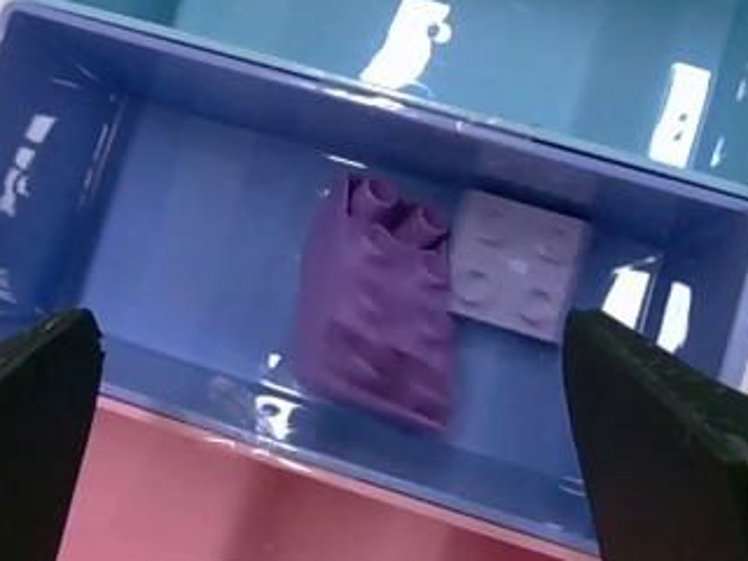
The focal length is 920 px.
Prompt: In the picture, would the dark purple brick at <382, 288> be moved right or left to get to the purple-blue tray at <50, 206>?
[A] right
[B] left
Response: B

Prompt: Is the width of the dark purple brick at <382, 288> larger than 26 millimetres?
[A] Yes
[B] No
Response: A

Prompt: right or left: where does the dark purple brick at <382, 288> have to go to get to the lilac brick at <522, 260>?
[A] right
[B] left
Response: A

Prompt: Would the lilac brick at <522, 260> turn out too wide for fingers spreading to 19 millimetres?
[A] No
[B] Yes
Response: B

